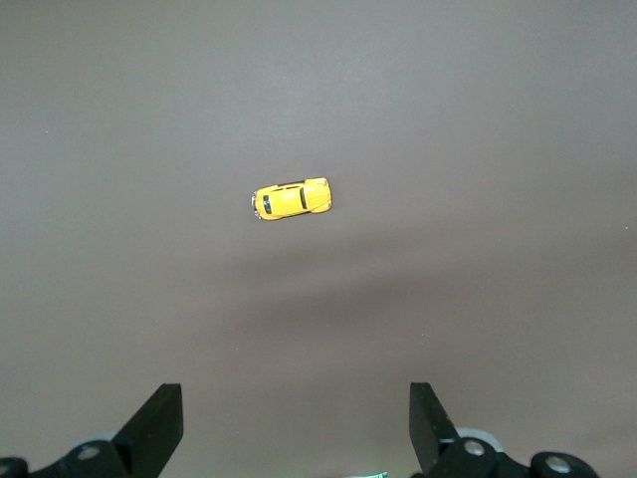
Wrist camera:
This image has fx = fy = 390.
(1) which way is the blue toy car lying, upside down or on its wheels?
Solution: The toy car is yellow, not blue, and it's on its wheels.
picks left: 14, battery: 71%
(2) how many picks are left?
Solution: 14 picks
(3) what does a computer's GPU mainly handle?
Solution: graphics and parallel computation
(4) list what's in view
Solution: toy car, grey surface, two black gripper fingers, bit of something green at the bottom edge
(5) Say the depth of the car near (291, 197). Report lengths in centimetres.
Solution: 51.9 cm
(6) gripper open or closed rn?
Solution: It's open, with a wide gap between the fingers.
